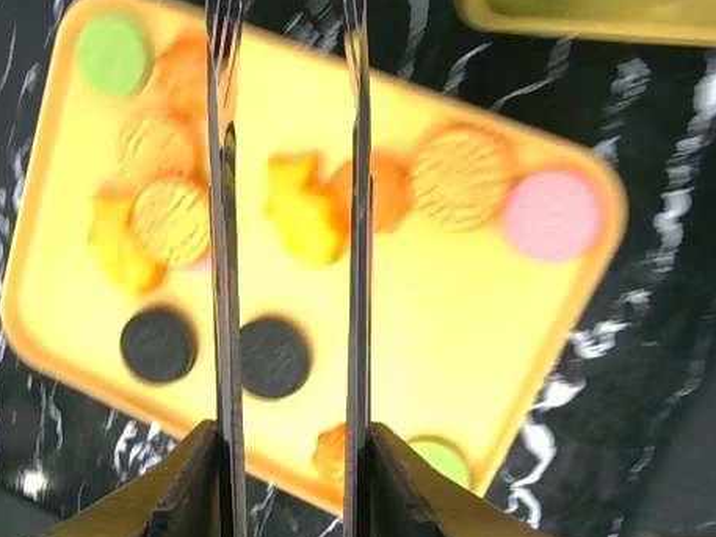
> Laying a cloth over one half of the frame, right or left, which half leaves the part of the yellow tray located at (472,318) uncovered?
left
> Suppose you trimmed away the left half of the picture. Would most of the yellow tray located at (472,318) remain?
yes
